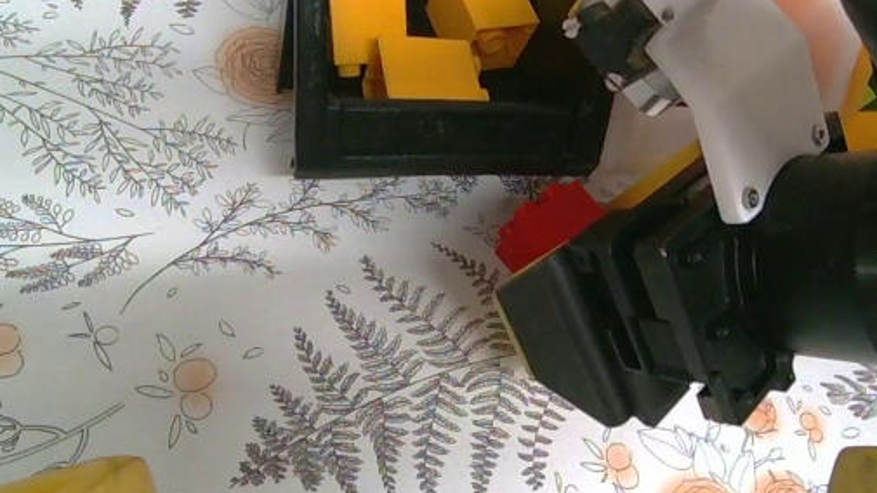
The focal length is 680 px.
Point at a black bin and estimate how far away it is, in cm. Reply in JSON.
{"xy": [544, 120], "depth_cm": 25.5}
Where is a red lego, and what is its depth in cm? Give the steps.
Position in the image: (547, 221)
Endpoints: (497, 256), (587, 194)
Size in pixels = √((587 − 497)² + (256 − 194)²) = 109 px
Actual size ≈ 4.3 cm
Depth = focal length × actual size / size in pixels = 680 × 4.3 / 109 = 26.8 cm
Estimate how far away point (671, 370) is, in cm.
18.3
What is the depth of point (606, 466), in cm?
25.4
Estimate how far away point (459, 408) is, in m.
0.245
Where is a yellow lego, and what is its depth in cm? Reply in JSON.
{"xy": [478, 4], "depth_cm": 28.3}
